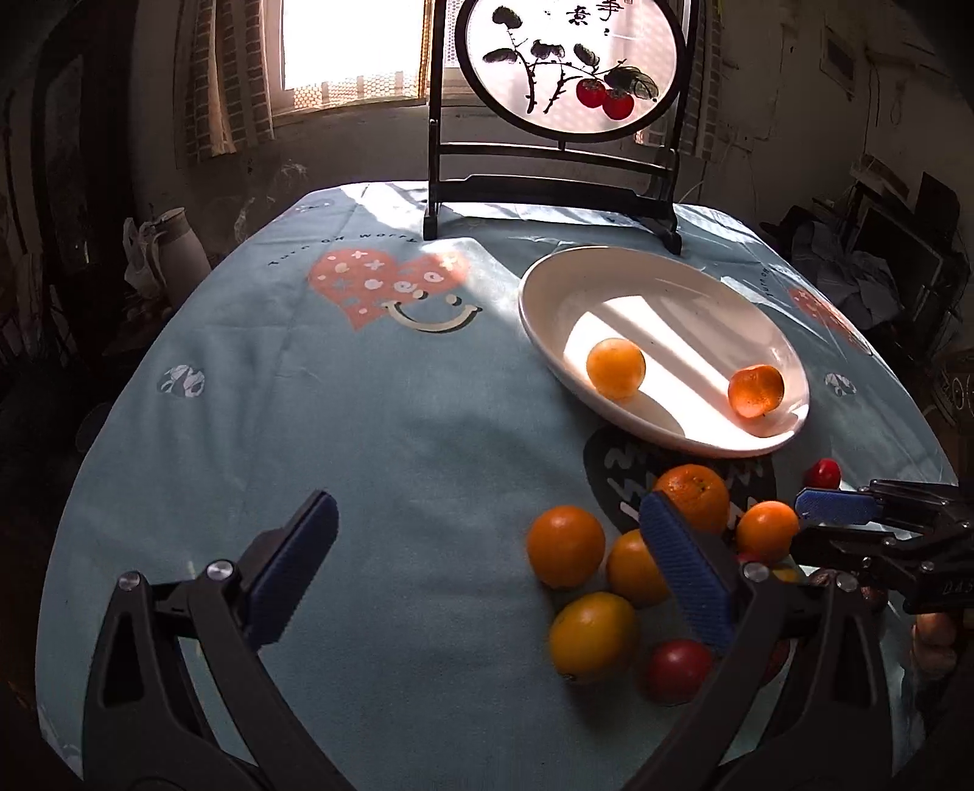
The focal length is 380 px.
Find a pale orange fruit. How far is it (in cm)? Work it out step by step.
Pixel: (614, 367)
Opposite edges: (587, 354), (642, 382)
Size in pixels = √((642 - 587)² + (382 - 354)²) = 62 px
Physical size ≈ 4.0 cm
Distance from the camera = focal length × physical size / size in pixels = 380 × 4.0 / 62 = 24.5 cm
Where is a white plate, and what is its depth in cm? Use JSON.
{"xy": [784, 355], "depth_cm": 25.9}
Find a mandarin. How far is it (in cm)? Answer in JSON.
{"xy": [755, 390], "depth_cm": 20.6}
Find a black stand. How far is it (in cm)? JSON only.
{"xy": [550, 194], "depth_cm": 47.5}
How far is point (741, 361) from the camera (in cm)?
28.2
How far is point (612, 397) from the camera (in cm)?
23.6
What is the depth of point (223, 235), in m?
0.97
